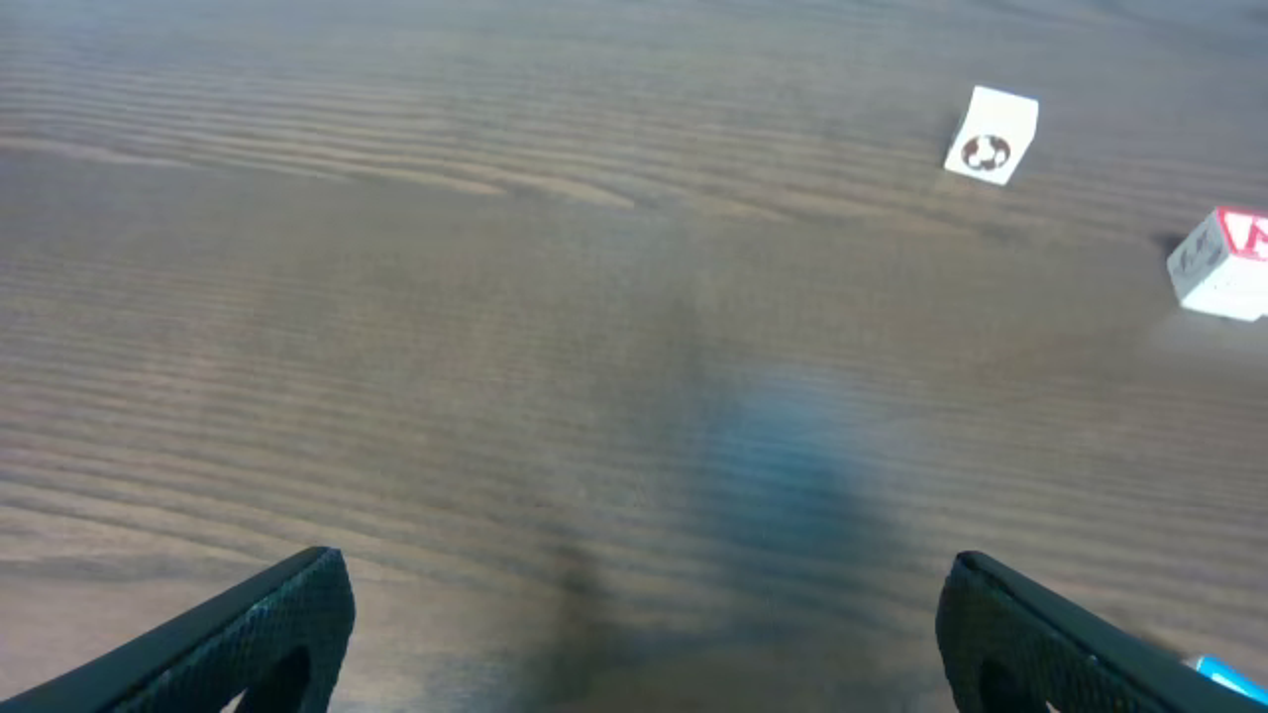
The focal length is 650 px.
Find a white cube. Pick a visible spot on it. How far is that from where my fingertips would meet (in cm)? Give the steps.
Where the fingertips would meet: at (632, 585), depth ≈ 9.5 cm
White cube: at (1001, 119), depth ≈ 29.8 cm
Forward = object depth − fingertip depth = 29.8 − 9.5 = 20.3 cm
Right of the fingertips ≈ 17.0 cm
Down from the fingertips ≈ -14.5 cm
Total distance = √(forward² + right² + down²) = √(20.3² + 17.0² + (-14.5)²) = 30.2 cm
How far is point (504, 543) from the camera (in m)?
0.207
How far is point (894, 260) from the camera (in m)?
0.285
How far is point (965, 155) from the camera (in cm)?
31.4
